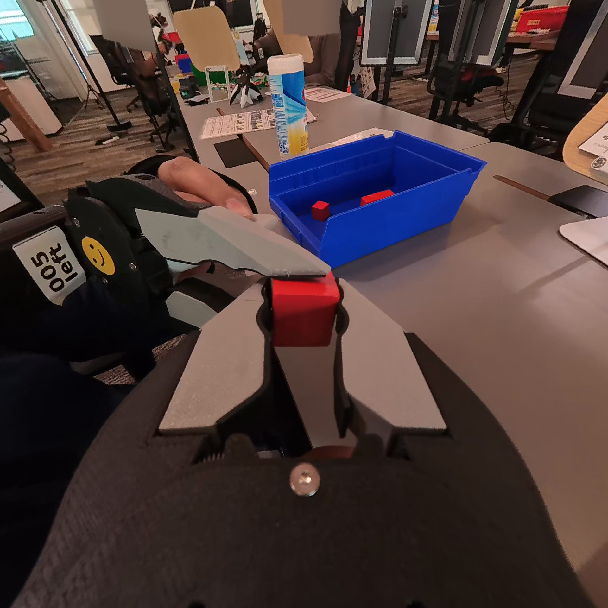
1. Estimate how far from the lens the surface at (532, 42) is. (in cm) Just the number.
176.2
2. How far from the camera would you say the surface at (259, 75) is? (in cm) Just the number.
152.8
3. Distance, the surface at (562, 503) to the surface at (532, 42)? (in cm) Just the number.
285.9
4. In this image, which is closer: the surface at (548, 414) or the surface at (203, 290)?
surface at (203, 290)
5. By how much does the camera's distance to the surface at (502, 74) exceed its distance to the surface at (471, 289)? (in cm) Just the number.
325.8
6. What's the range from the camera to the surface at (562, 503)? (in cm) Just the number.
20.6
